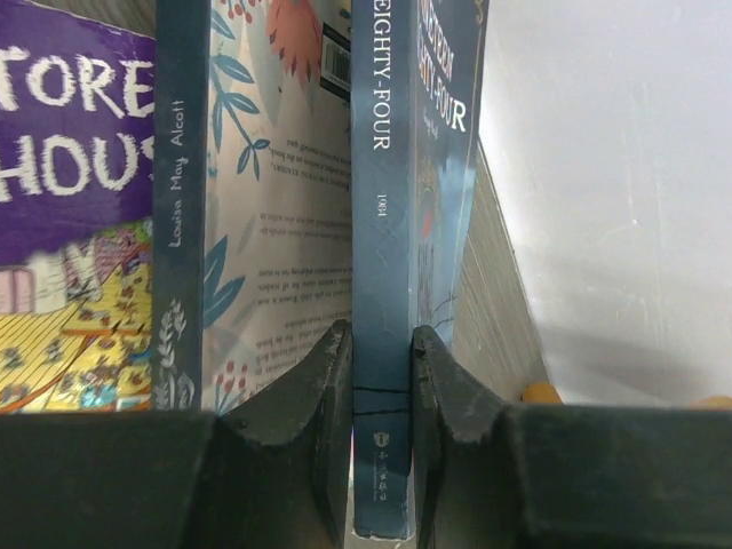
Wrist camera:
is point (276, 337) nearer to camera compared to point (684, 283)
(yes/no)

yes

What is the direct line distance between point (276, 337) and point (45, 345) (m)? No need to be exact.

0.07 m

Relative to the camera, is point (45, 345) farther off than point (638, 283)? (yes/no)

no

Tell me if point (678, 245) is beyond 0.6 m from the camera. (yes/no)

no

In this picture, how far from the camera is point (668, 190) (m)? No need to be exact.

0.30 m

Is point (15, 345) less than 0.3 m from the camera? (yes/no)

yes

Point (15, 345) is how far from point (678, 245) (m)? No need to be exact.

0.36 m

